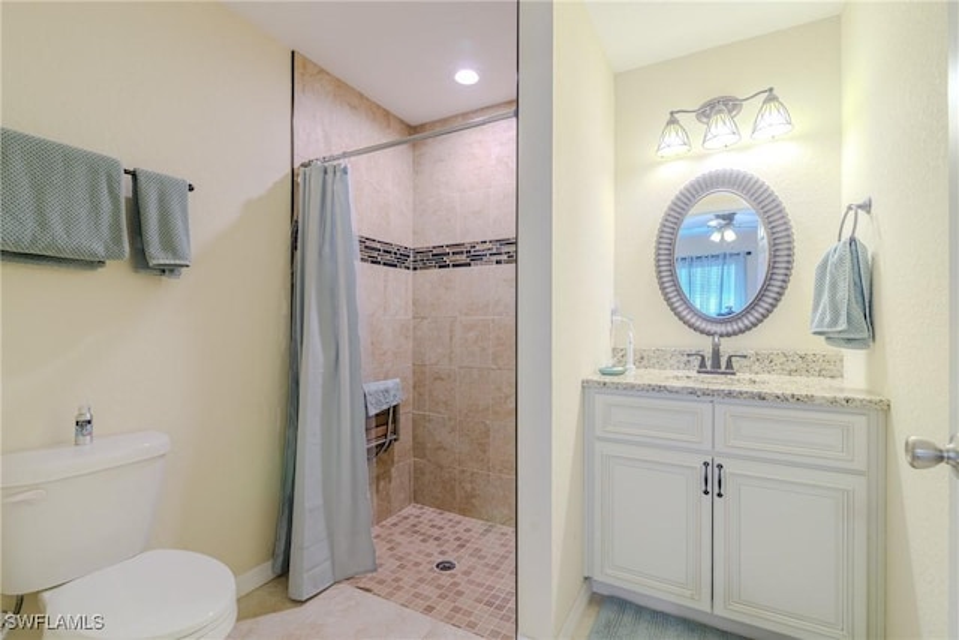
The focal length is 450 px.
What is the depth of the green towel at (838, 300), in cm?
157.9
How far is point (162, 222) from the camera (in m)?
1.549
